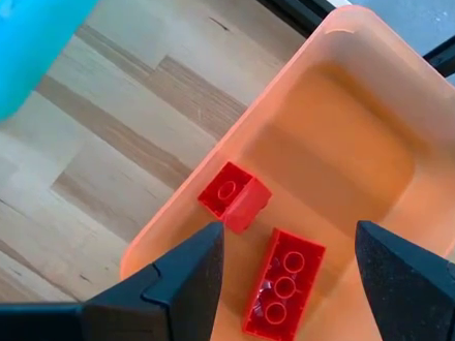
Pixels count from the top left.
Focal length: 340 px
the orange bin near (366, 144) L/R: right
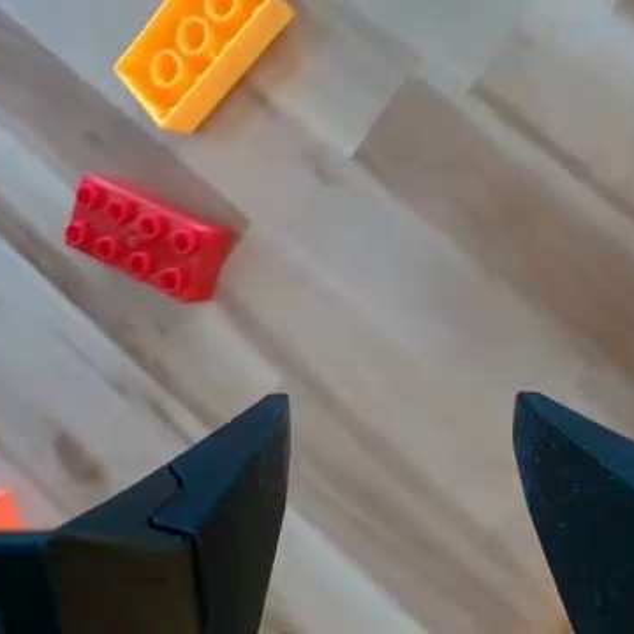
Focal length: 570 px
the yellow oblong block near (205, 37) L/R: left
